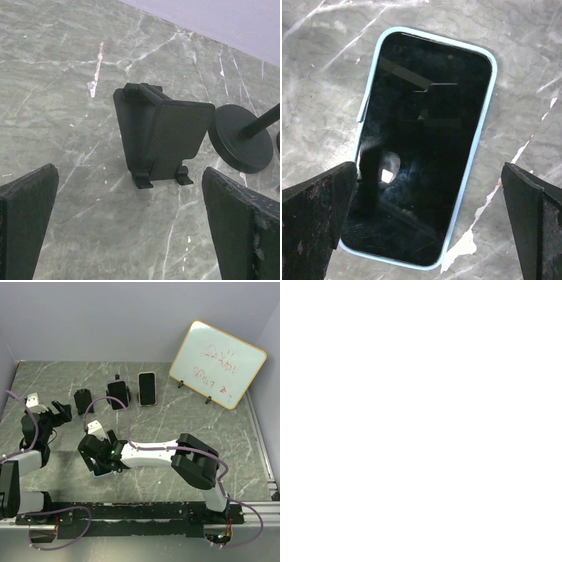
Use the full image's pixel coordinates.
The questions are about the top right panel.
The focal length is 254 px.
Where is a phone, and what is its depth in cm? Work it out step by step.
Pixel: (425, 134)
Opposite edges: (384, 261), (441, 41)
Apparent size = sqrt((441 - 384)^2 + (261 - 41)^2) = 227 px
Actual size: about 14.9 cm
Depth = focal length * actual size / apparent size = 254 * 14.9 / 227 = 16.7 cm
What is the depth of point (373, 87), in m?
0.155
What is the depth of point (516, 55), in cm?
16.5
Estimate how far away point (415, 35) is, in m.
0.152
